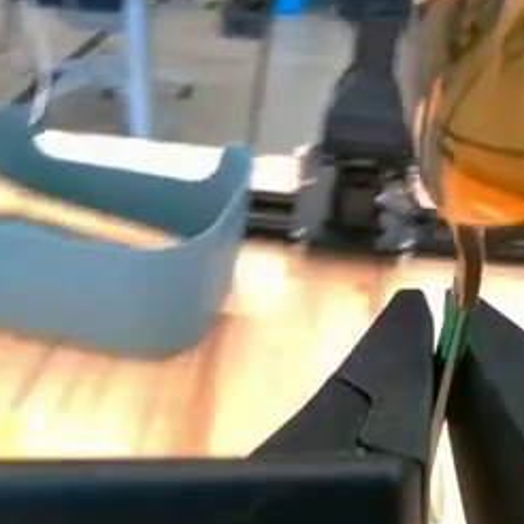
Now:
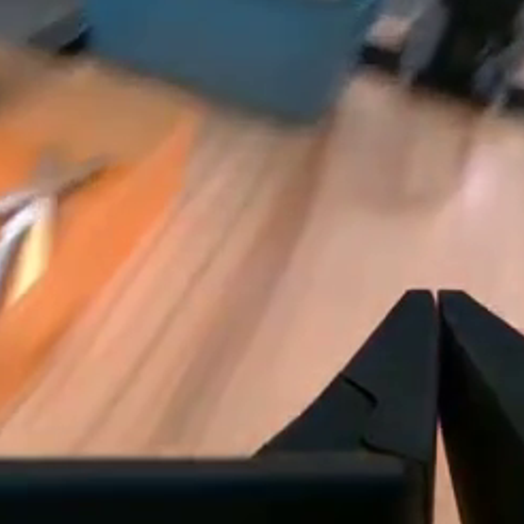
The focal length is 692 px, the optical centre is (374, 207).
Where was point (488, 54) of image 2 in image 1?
[386, 201]
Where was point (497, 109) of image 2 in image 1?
[406, 257]
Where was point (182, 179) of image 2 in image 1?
hidden
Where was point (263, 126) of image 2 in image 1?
[137, 366]
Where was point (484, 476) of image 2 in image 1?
on the gripper
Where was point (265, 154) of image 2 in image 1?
[141, 412]
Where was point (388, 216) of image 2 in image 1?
hidden
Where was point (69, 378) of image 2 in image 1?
out of view
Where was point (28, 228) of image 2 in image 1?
out of view
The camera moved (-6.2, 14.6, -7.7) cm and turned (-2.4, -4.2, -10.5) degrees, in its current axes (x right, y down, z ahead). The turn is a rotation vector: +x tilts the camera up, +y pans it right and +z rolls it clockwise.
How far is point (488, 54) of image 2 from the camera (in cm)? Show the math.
In image 1: (386, 201)
Lens distortion: small
Corrected for the turn = (386, 201) rotated by (2.4, 4.2, 10.5) degrees = (440, 179)
Disparity in y = 179 - 54 = 125 px
Pixels from centre = 179 - 207 = -28 px
Depth = (focal length · move down - pixels from centre · move ahead) / disparity = (692 · 14.6 - (-28) · (-7.7)) / 125 = (10103.2 - 215.6) / 125 = 9887.6 / 125 = 79.1 cm
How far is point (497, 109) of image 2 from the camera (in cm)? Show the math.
In image 1: (406, 257)
Lens distortion: small
Corrected for the turn = (406, 257) rotated by (2.4, 4.2, 10.5) degrees = (450, 238)
Disparity in y = 238 - 109 = 129 px
Pixels from centre = 238 - 207 = 31 px
Depth = (focal length · move down - pixels from centre · move ahead) / disparity = (692 · 14.6 - 31 · (-7.7)) / 129 = (10103.2 - (-238.7)) / 129 = 10341.9 / 129 = 80.2 cm
